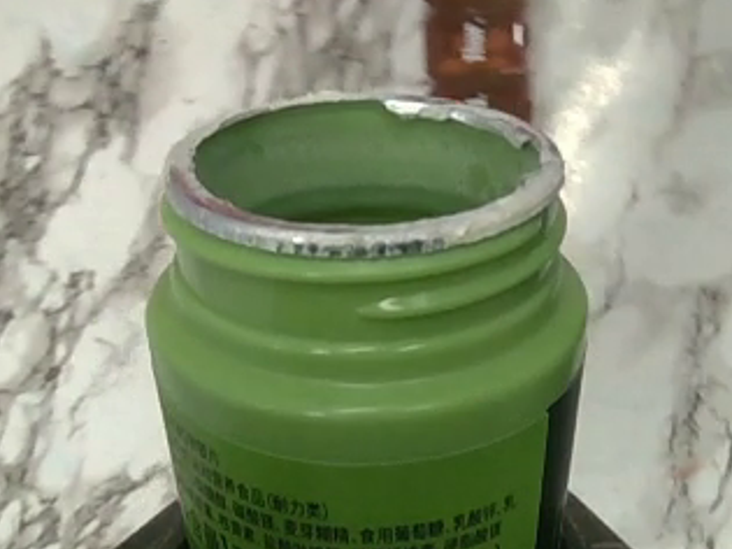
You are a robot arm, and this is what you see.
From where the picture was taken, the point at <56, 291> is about 407 mm away.
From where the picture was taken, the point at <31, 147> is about 419 mm away.
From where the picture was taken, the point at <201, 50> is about 408 mm away.
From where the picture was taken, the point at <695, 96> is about 358 mm away.
